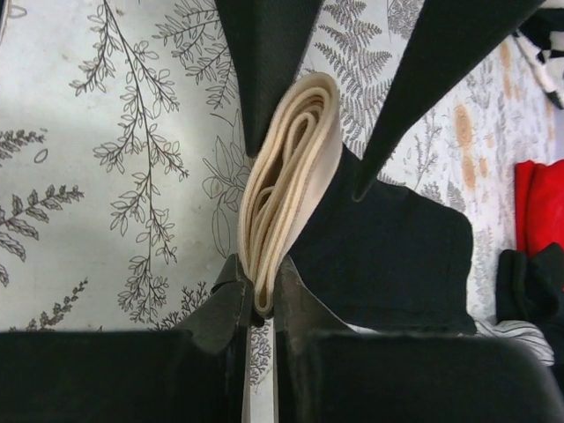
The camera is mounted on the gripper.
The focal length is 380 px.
In the gripper's forward direction, the gap from the tips to the black cloth at pixel column 382, row 248 measures 4.8cm.
The lateral correction needed for the black cloth at pixel column 382, row 248 is to the right.
